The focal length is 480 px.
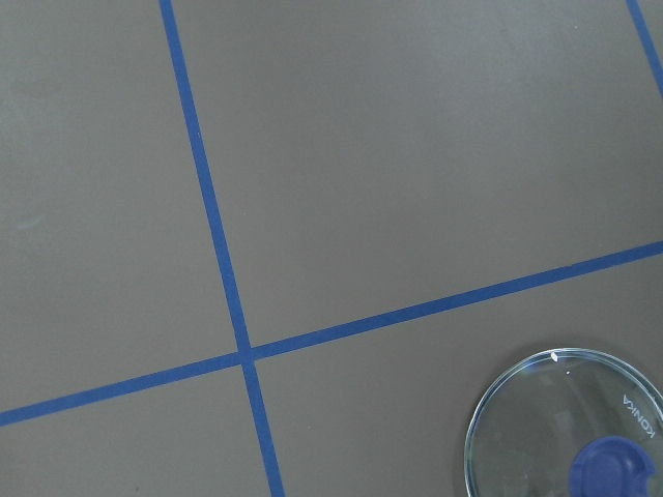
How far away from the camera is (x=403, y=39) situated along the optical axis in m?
0.416

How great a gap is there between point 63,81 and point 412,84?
11.54 inches

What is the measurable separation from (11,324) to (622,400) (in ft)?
1.581

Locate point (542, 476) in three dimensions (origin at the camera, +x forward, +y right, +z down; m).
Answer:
(0.369, 0.162, 0.174)

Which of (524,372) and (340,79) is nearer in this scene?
(524,372)

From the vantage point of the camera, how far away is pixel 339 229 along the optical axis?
391 mm

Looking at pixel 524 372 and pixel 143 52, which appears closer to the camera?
pixel 524 372

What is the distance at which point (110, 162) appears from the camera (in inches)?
15.42

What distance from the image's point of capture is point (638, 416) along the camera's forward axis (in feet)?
1.240

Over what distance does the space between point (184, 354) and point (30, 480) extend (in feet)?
0.484

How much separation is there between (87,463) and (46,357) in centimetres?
8.6

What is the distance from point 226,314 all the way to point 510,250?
0.771 ft

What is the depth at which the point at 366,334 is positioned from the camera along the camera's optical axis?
381 mm

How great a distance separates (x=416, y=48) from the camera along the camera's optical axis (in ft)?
1.362

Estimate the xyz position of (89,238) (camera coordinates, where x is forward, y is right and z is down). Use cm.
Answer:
(38.3, -19.2, -0.9)

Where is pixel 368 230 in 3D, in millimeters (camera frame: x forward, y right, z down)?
(392, 30, -16)

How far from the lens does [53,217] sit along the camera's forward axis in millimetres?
384

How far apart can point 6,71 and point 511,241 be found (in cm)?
44.2

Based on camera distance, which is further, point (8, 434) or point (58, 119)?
point (58, 119)

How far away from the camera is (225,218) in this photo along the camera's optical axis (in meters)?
0.389

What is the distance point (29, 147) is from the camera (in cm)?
39.1
